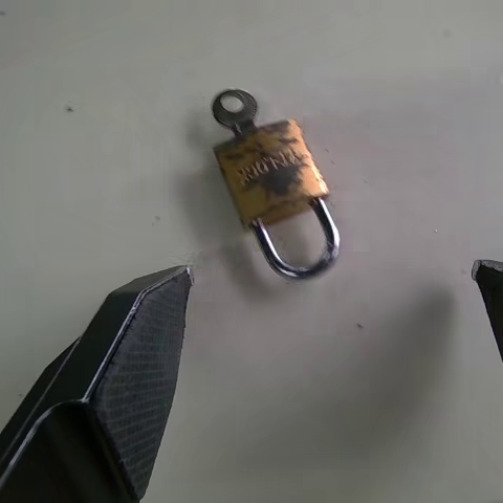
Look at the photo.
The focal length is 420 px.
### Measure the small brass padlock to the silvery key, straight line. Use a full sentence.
The straight-line distance between the small brass padlock and the silvery key is 2.8 cm.

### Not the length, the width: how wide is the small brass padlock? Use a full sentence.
The width of the small brass padlock is 2.3 cm.

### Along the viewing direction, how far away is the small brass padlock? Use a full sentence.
The image puts the small brass padlock at a depth of 10.2 cm.

